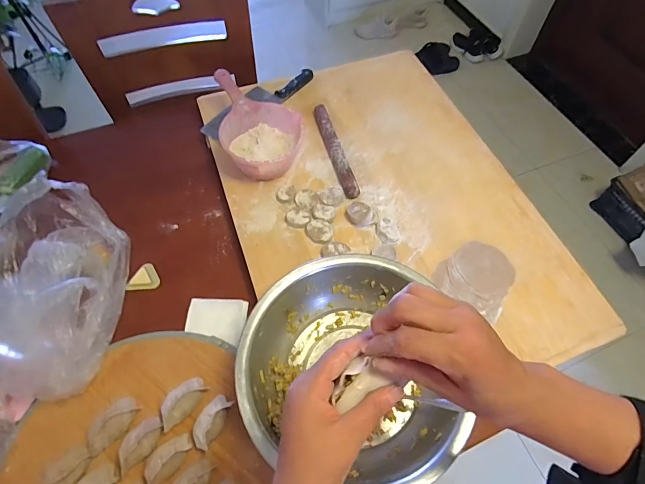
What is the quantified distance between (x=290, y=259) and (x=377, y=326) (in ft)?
1.299

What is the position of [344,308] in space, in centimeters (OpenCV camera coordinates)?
(3.5, 10.7, 62.3)

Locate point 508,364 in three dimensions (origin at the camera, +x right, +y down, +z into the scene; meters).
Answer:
(0.129, 0.085, 0.264)

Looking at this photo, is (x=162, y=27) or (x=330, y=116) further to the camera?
(x=162, y=27)

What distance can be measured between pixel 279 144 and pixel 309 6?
1.907m

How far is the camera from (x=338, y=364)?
293mm

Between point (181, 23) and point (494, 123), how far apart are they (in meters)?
1.627

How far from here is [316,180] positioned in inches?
29.82

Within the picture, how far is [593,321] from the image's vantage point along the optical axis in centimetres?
61.1

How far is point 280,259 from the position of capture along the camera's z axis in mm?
674

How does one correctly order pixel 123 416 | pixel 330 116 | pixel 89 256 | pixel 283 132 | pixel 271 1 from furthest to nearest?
pixel 271 1 → pixel 330 116 → pixel 283 132 → pixel 89 256 → pixel 123 416

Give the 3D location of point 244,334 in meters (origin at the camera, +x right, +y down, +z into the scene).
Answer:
(-0.104, 0.125, 0.525)

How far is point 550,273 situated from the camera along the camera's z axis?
664 millimetres

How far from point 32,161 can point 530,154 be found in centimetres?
196.7

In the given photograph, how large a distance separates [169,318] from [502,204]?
63.5cm

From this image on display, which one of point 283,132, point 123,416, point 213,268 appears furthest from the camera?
point 283,132

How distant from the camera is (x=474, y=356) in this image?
249 mm

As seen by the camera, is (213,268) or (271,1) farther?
(271,1)

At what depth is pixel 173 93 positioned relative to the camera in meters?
1.078

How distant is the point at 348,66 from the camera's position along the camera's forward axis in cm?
88.7

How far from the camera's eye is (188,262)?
0.718 metres

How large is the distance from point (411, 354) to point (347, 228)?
0.457 m

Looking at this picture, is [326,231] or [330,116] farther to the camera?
[330,116]
